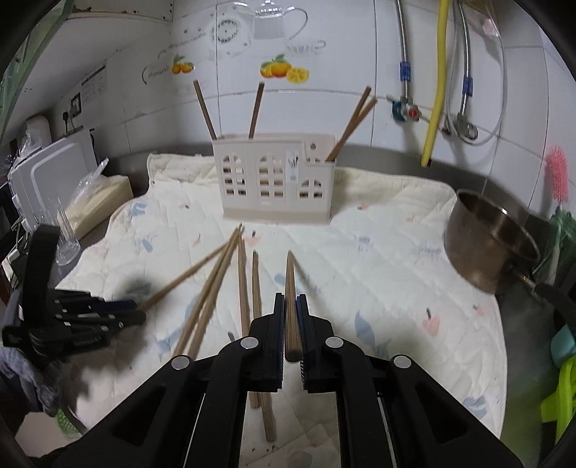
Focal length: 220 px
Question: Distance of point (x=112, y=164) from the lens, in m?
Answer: About 0.516 meters.

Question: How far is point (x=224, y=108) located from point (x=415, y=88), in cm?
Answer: About 40.9 centimeters.

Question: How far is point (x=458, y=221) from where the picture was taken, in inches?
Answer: About 10.1 inches.

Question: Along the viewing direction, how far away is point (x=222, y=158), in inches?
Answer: About 12.6 inches.

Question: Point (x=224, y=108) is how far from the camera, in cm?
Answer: About 41.0 centimeters.

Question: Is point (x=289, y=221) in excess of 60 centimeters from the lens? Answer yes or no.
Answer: No.

